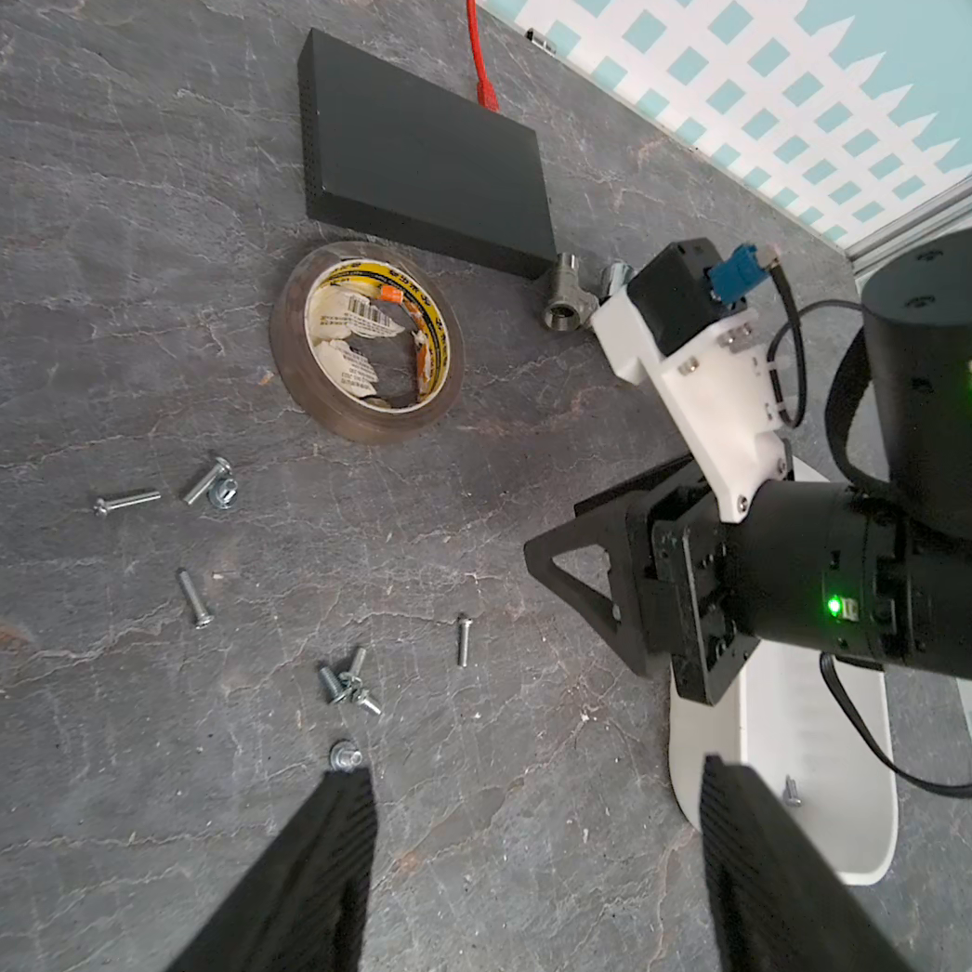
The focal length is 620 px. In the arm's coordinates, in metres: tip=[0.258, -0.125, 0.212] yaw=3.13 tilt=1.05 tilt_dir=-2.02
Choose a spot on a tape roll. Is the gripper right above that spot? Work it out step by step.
Tape roll: at (362, 269)
Where the gripper would land: (223, 780)
Offset right in the picture ≈ 0.020 m
Offset up in the picture ≈ 0.227 m
Picture right, in the arm's axes = (cos(yaw), sin(yaw)) = (cos(3.13), sin(3.13)) = (-1.000, 0.012)
Picture up, in the arm's axes = (-sin(yaw), cos(yaw)) = (-0.012, -1.000)
Move = offset right × picture right + offset up × picture up = 0.020 × (-1.000, 0.012) + 0.227 × (-0.012, -1.000) = (-0.023, -0.227) m
Target = tip + move = (0.258, -0.125) + (-0.023, -0.227) = (0.235, -0.352) m
Length of the move = √((-0.023)² + (-0.227)²) = 0.228 m
Lined up (within 0.02 m)? 0.228 ≥ 0.02, so no
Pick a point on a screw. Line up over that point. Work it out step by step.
Screw: at (195, 601)
Where the gripper would land: (223, 780)
Offset right in the picture ≈ -0.023 m
Offset up in the picture ≈ 0.061 m
Picture right, in the arm's axes = (cos(yaw), sin(yaw)) = (cos(3.13), sin(3.13)) = (-1.000, 0.012)
Picture up, in the arm's axes = (-sin(yaw), cos(yaw)) = (-0.012, -1.000)
Move = offset right × picture right + offset up × picture up = -0.023 × (-1.000, 0.012) + 0.061 × (-0.012, -1.000) = (0.022, -0.061) m
Target = tip + move = (0.258, -0.125) + (0.022, -0.061) = (0.280, -0.186) m
Length of the move = √(0.022² + (-0.061)²) = 0.065 m
Already lined up (within 0.02 m)? 0.065 ≥ 0.02, so no
